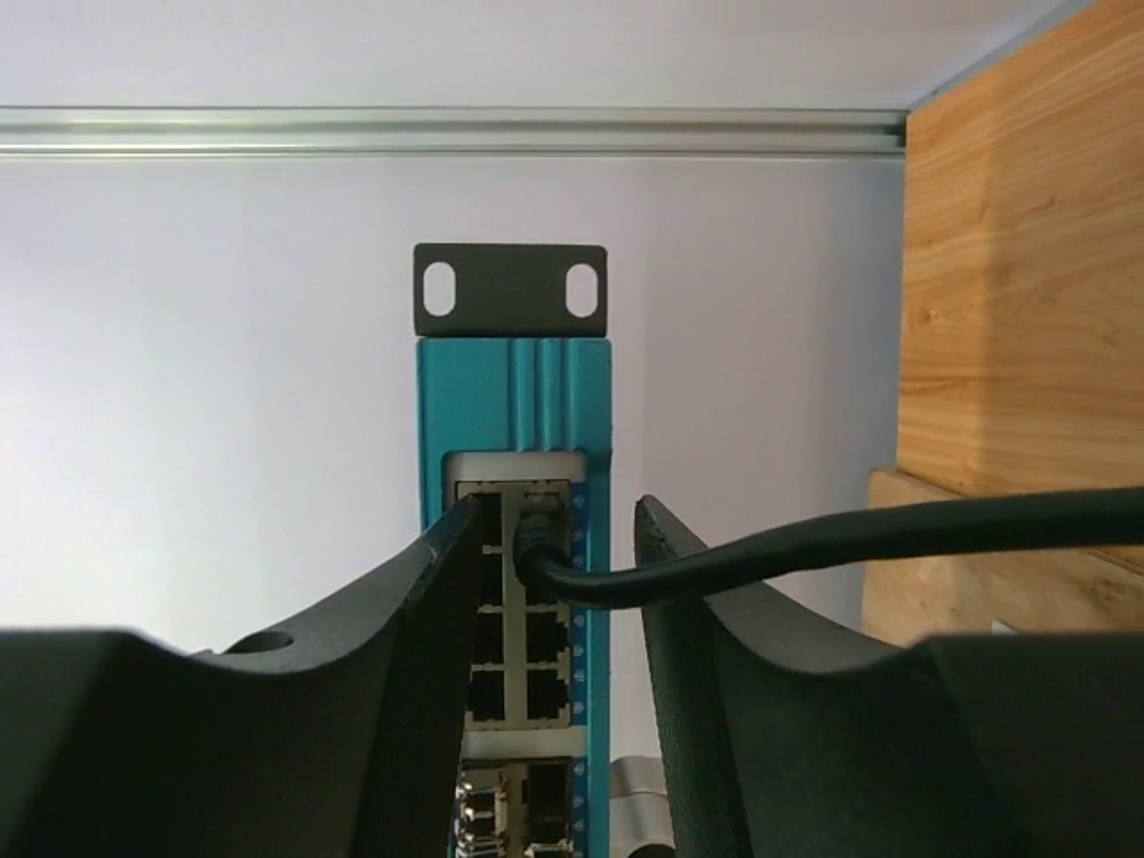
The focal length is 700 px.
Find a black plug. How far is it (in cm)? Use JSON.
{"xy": [542, 522], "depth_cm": 14.6}
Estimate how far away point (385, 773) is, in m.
0.07
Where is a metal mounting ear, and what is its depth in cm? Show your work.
Pixel: (510, 290)
Edge pixels: (413, 290), (605, 290)
Apparent size = 605 − 413 = 192 px
Real size ≈ 4.2 cm
Distance = focal length × real size / apparent size = 700 × 4.2 / 192 = 15.3 cm
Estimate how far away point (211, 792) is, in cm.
4.2
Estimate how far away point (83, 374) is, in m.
0.56
